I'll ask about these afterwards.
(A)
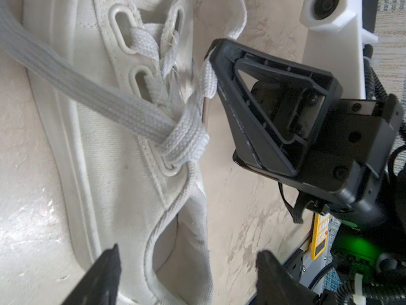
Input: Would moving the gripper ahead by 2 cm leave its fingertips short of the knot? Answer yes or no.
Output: yes
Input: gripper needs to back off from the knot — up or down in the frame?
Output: down
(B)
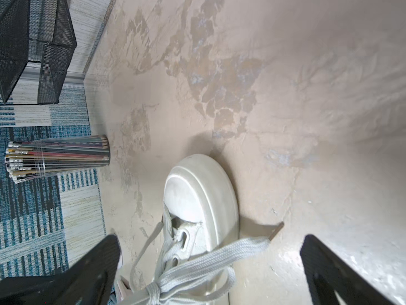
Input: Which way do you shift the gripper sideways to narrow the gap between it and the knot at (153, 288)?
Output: left
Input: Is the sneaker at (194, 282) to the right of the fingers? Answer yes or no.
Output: no
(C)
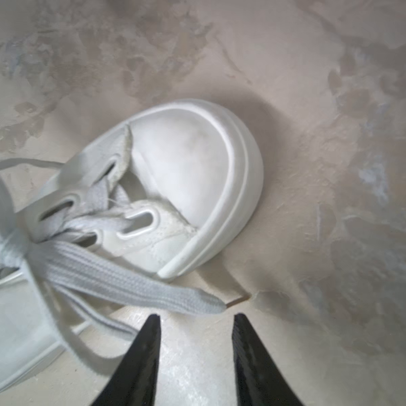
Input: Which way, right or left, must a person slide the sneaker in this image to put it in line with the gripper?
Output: right
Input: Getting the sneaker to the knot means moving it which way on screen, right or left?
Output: left
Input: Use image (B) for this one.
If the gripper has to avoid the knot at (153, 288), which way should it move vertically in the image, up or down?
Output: up
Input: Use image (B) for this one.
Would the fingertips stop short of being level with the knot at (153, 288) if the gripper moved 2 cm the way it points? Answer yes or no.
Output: yes
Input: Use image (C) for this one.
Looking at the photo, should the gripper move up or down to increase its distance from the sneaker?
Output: down
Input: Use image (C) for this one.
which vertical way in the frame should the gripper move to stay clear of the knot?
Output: down
